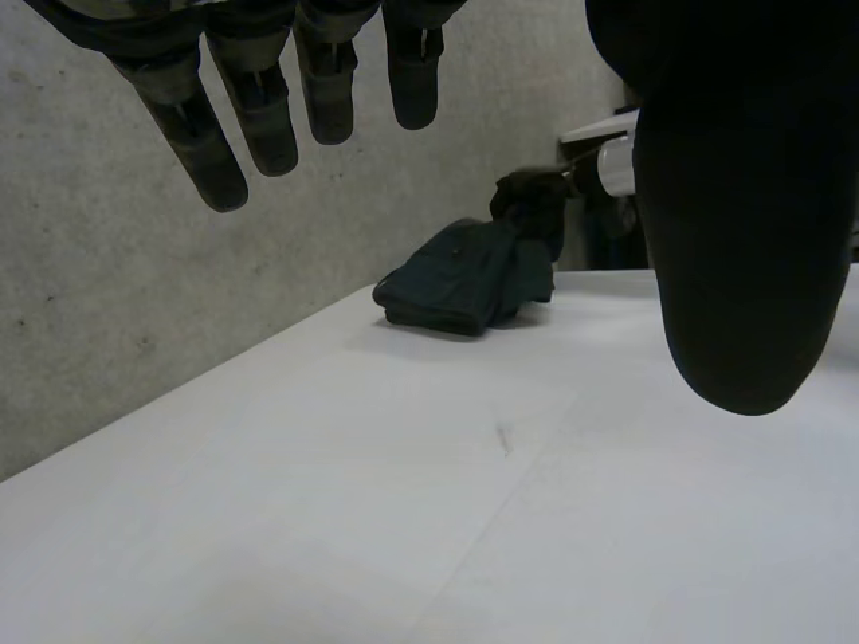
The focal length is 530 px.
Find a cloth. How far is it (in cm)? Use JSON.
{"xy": [470, 278], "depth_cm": 66.0}
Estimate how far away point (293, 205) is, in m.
0.874
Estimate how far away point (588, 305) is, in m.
0.639
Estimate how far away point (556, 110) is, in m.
1.670
